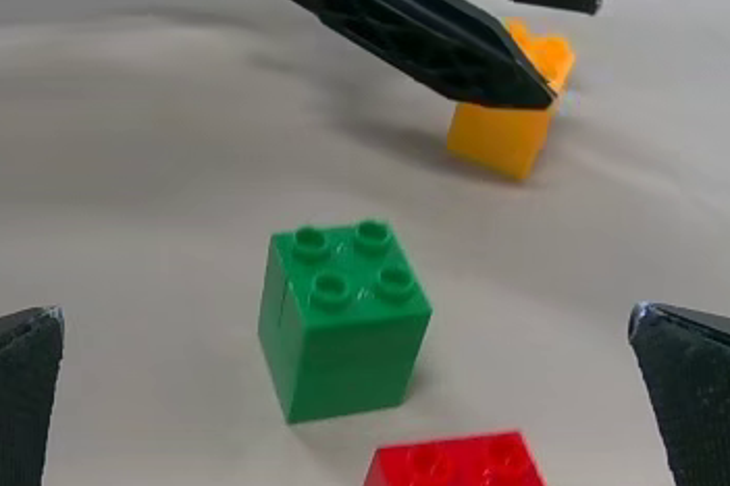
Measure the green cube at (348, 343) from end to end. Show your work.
Actual size ≈ 4.7 cm
Edges: (329, 226), (360, 412)
Apparent size = √((360 - 329)² + (412 - 226)²) = 189 px
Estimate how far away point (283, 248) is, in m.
0.191
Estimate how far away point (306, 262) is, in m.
0.186
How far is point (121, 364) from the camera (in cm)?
20.9
